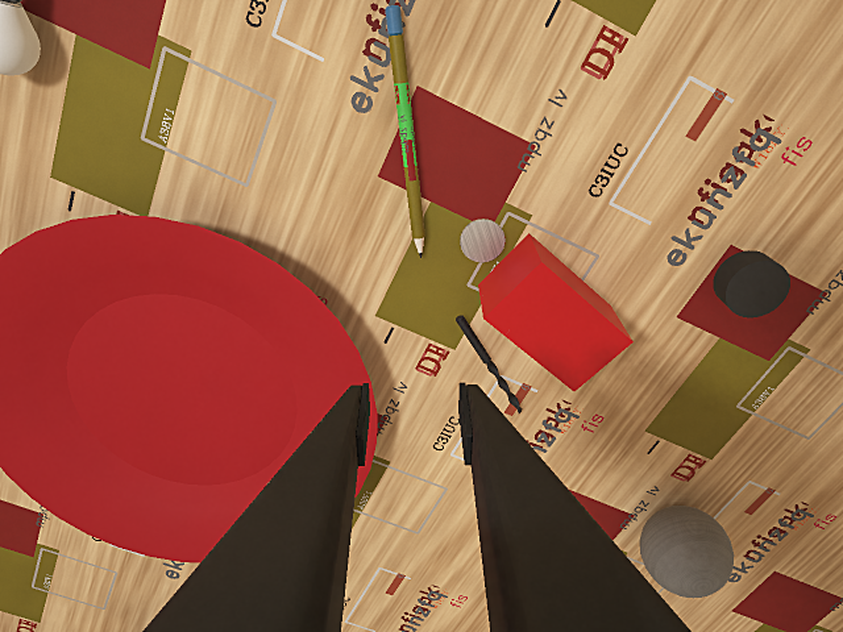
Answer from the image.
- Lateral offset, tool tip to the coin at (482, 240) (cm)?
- That's 3.8 centimetres right.
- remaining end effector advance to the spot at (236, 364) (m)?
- Close to 0.171 metres.
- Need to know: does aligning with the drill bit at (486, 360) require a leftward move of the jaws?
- no
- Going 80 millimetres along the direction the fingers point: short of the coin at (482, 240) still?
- yes
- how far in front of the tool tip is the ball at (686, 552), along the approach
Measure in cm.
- 11.4 centimetres.
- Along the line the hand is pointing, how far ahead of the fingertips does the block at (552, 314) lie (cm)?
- Close to 12.6 centimetres.
